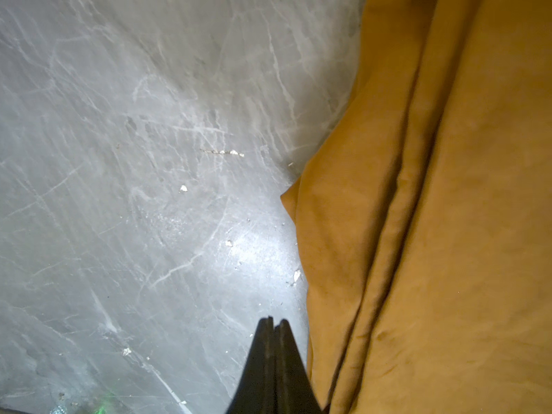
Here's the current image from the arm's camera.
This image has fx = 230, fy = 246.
> distance from camera to point (174, 386)? (in cm)
23.2 centimeters.
> distance from camera to point (315, 272)? (in cm)
17.3 centimeters.
> Point (217, 370) vs point (90, 72), which is nearer the lens?
Point (90, 72).
> Could you estimate how far point (10, 144) is from the camera? (in cm)
14.0 centimeters.
